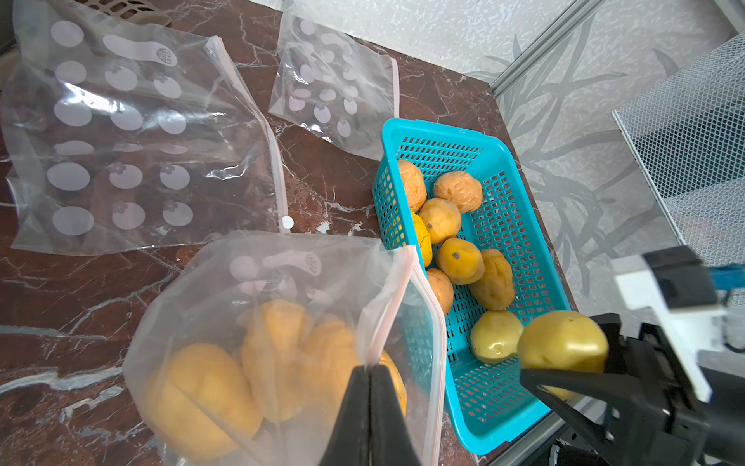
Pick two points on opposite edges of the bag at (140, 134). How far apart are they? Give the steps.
Physical size ≈ 23.8 cm
Edges: (129, 23), (151, 246)
Apparent size = √((151 − 129)² + (246 − 23)²) = 224 px
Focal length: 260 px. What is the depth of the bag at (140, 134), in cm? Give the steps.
Depth = focal length × physical size ÷ apparent size = 260 × 23.8 ÷ 224 = 27.6 cm
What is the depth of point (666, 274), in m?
0.17
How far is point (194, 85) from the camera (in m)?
0.31
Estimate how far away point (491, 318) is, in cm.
38.6
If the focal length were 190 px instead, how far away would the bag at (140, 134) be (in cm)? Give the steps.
Depth = focal length × physical size ÷ apparent size = 190 × 23.8 ÷ 224 = 20.2 cm
